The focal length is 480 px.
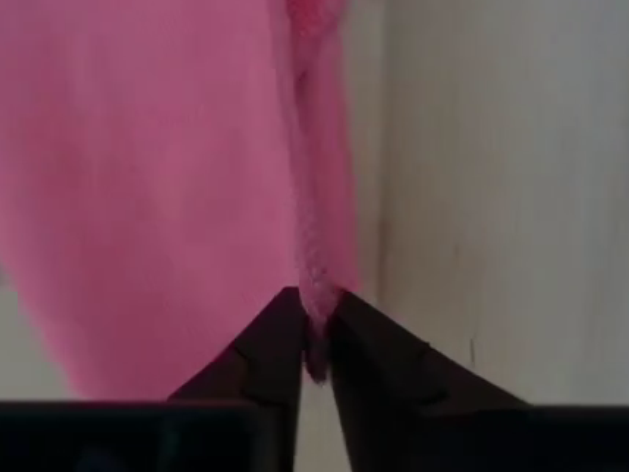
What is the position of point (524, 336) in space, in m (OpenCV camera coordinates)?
(0.067, 0.032, 0.158)

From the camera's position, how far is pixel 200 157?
14.5 cm

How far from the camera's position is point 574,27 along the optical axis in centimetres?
14.9

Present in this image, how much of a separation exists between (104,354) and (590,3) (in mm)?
189

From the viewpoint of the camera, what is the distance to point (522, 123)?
15.1 cm

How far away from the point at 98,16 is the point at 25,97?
0.035 m

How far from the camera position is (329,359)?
0.323 feet

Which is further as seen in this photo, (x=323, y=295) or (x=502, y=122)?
(x=502, y=122)

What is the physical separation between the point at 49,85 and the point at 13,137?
20mm

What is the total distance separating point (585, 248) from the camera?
0.511 ft

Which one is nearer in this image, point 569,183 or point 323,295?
point 323,295

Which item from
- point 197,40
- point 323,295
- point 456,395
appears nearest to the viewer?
point 456,395

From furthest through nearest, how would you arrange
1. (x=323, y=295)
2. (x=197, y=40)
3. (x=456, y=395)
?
1. (x=197, y=40)
2. (x=323, y=295)
3. (x=456, y=395)

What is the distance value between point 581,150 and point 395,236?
0.208ft

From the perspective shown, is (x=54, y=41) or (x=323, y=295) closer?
(x=323, y=295)

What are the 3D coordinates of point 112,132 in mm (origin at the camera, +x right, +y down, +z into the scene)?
(-64, -33, 145)

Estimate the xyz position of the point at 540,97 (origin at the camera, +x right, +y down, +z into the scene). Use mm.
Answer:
(69, -43, 151)

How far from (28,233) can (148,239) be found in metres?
0.041

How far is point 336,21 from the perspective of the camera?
0.477 feet

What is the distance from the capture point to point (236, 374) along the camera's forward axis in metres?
0.065

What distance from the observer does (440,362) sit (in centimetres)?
7.1

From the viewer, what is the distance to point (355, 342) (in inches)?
3.17

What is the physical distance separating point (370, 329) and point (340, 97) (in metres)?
0.088
